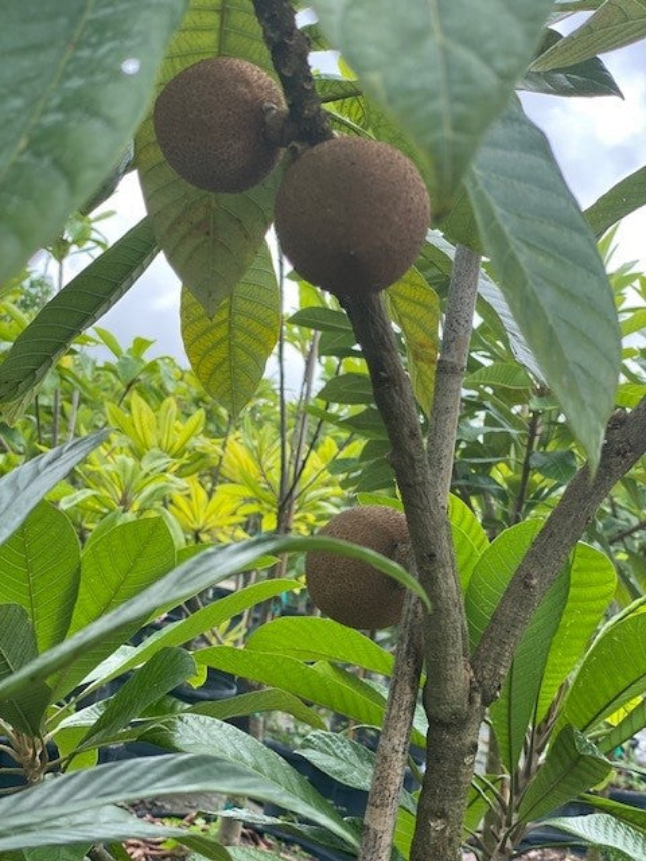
What's the z-distance of the green leaf located at (548, 271) from the camera (mm)?
820

At what distance from the camera does the brown fuzzy fruit located at (351, 215) appear (mm)?
853

Depth order question: does the thin twig located at (525, 468) come after the yellowing leaf located at (234, 335) going away from the camera?
yes

Work out how far pixel (220, 14) is from the camera's viewpoint. Give it in mm.
977

Tell me the distance from the camera to pixel (563, 366). Give it in mm.
813

Tell me which of pixel (131, 697) and pixel (592, 314) sits nearer to the lens.
pixel (592, 314)

